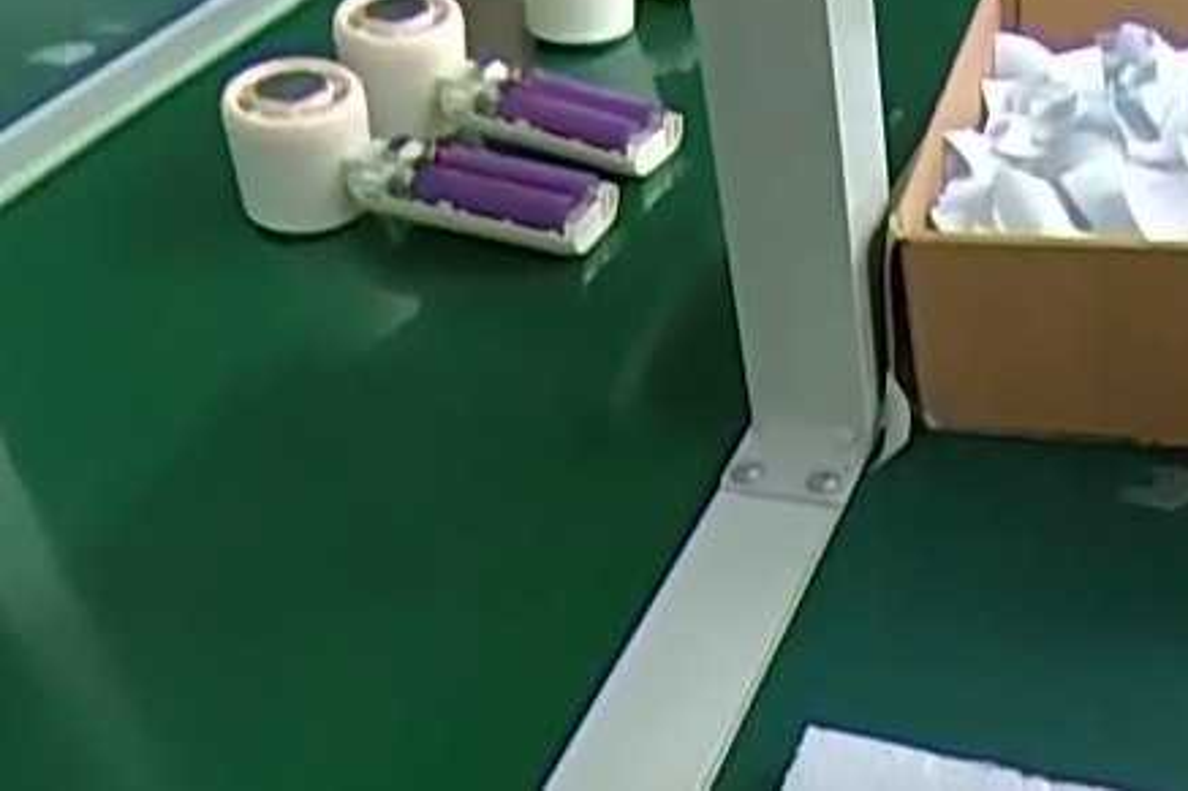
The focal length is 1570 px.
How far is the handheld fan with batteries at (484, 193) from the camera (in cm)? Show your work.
Opposite edges: (230, 156), (620, 188)
Physical span ≈ 16.0 cm
Apparent span = sqrt((620 - 230)^2 + (188 - 156)^2) = 391 px
Distance = focal length * physical span / apparent span = 1570 * 16.0 / 391 = 64.2 cm
